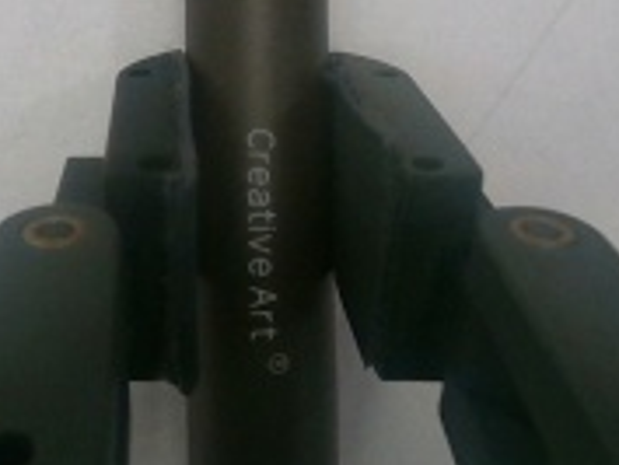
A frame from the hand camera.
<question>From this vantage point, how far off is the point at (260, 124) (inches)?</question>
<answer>roughly 3.5 inches</answer>
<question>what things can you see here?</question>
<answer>a dark cylindrical object with writing on it, a pair of dark gripper jaws and a pale surface behind them.</answer>
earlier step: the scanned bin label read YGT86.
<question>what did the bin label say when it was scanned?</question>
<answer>it said YGT86</answer>
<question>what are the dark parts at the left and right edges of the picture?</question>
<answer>they look like the two fingers of the gripper.</answer>
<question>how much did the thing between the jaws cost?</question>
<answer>i can't tell its price from a photo.</answer>
